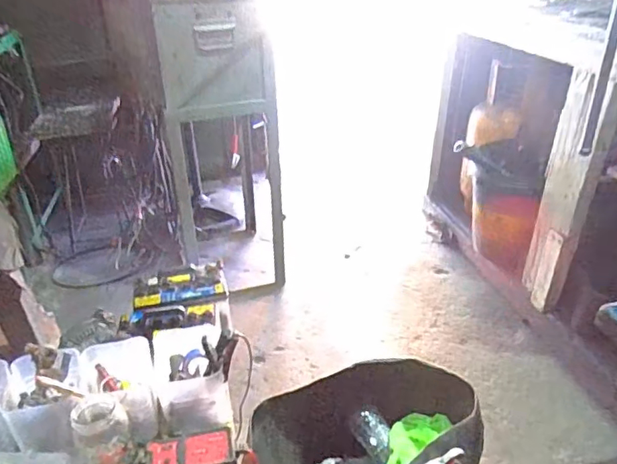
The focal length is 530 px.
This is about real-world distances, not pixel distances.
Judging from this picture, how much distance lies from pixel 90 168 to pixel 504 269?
1675 mm

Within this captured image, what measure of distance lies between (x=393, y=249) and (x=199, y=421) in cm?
147.5

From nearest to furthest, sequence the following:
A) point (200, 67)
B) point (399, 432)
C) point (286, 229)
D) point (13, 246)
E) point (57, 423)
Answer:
point (57, 423), point (399, 432), point (13, 246), point (200, 67), point (286, 229)

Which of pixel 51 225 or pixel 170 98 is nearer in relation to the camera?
pixel 170 98

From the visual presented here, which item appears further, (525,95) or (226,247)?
(226,247)

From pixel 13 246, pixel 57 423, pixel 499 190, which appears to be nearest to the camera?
pixel 57 423

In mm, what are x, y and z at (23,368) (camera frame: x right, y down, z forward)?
(-370, 177, 673)

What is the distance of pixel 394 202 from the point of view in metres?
2.24

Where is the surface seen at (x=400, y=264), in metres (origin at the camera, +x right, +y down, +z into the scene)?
(0.343, 0.123, 1.997)

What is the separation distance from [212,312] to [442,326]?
2.306 feet

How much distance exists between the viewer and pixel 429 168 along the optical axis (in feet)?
7.64

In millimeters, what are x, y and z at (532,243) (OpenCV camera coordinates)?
(648, 36, 1575)

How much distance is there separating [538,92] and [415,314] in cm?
82.3

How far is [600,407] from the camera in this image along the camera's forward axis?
4.335 ft

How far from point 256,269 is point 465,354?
772 mm

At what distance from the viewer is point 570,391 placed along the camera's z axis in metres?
1.37

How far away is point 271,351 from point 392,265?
27.03 inches

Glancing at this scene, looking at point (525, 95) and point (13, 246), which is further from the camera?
point (525, 95)

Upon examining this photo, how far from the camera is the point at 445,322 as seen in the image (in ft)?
5.36

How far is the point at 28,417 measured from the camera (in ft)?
2.00

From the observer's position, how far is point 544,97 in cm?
177.0

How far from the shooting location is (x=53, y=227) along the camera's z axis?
6.703ft

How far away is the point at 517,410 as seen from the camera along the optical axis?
4.329 ft
